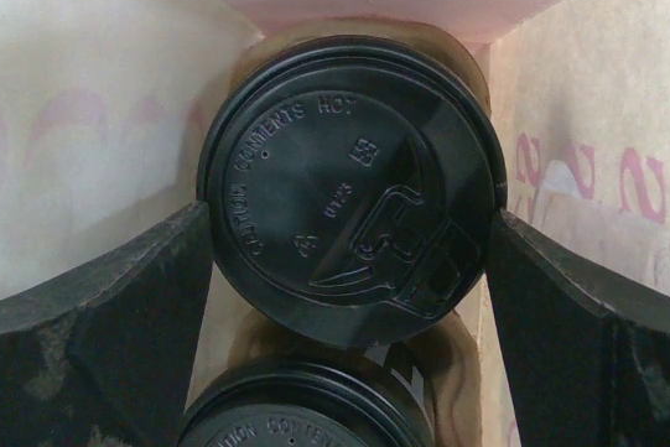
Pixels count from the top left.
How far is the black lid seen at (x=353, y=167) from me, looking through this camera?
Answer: ~14.3 cm
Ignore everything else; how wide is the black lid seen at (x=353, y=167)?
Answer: ~8.0 cm
